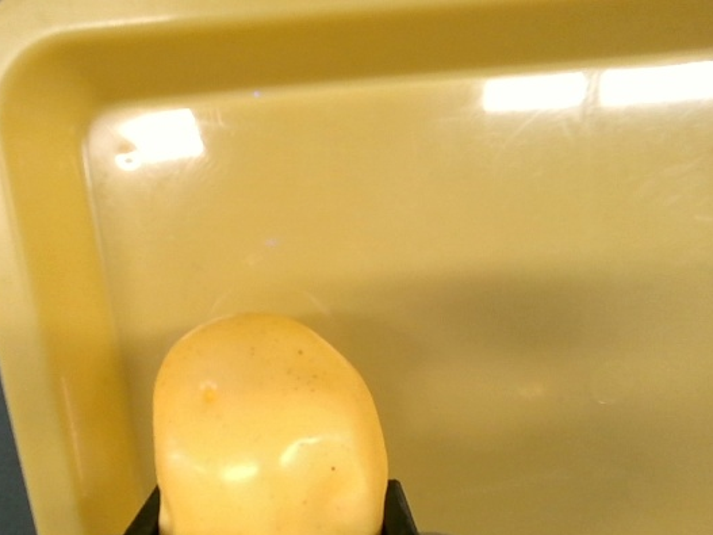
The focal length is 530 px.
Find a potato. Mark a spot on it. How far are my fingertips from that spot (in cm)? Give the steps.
Where the fingertips would meet: at (279, 529), depth ≈ 16.4 cm
Potato: at (271, 453), depth ≈ 12.0 cm
Forward = object depth − fingertip depth = 12.0 − 16.4 = -4.4 cm
Right of the fingertips ≈ 0.1 cm
Down from the fingertips ≈ -3.4 cm
Straight-line distance = √(forward² + right² + down²) = √((-4.4)² + 0.1² + (-3.4)²) = 5.6 cm
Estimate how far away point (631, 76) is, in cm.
17.0
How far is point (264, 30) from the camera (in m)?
0.140
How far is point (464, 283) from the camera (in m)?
0.180
